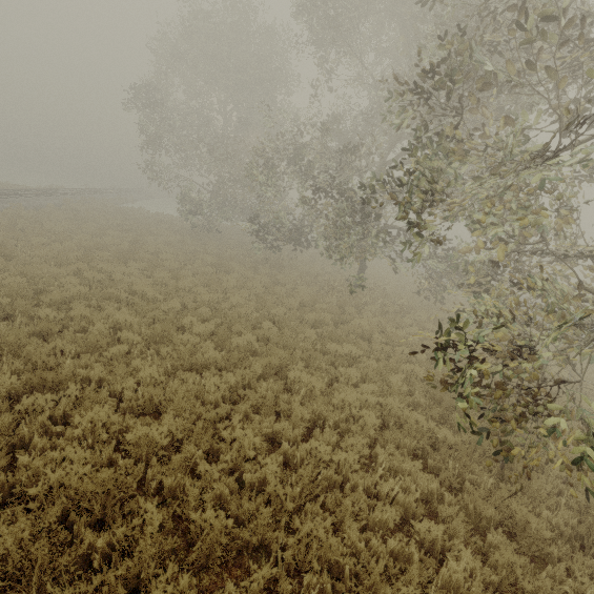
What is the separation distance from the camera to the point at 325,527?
4693 millimetres

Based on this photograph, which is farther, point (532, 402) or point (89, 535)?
point (532, 402)

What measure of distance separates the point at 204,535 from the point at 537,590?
4.38 metres

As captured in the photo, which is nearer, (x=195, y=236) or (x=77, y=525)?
(x=77, y=525)

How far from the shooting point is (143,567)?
3.88 meters

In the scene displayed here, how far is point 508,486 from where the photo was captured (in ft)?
19.8

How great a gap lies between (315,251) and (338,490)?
80.8 feet

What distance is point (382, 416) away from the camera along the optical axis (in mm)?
7549

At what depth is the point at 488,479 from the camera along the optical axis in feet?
20.4

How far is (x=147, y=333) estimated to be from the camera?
351 inches

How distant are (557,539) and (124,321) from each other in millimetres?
10181

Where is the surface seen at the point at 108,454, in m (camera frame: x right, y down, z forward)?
(-2.76, 2.31, 5.18)

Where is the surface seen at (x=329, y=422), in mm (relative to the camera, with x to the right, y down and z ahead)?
(688, 2566, 7043)

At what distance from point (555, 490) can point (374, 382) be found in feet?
13.6

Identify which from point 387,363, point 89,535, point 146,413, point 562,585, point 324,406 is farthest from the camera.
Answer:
point 387,363

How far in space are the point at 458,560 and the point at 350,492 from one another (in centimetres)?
169

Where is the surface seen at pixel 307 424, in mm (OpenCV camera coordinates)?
(226, 2529, 6849)

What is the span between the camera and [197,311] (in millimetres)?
10612

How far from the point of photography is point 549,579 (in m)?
4.40

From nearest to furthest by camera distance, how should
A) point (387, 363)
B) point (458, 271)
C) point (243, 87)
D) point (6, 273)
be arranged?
point (387, 363), point (6, 273), point (458, 271), point (243, 87)

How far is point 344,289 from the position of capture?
17319mm

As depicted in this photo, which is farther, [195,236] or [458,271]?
[195,236]

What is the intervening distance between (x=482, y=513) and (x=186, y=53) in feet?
93.1
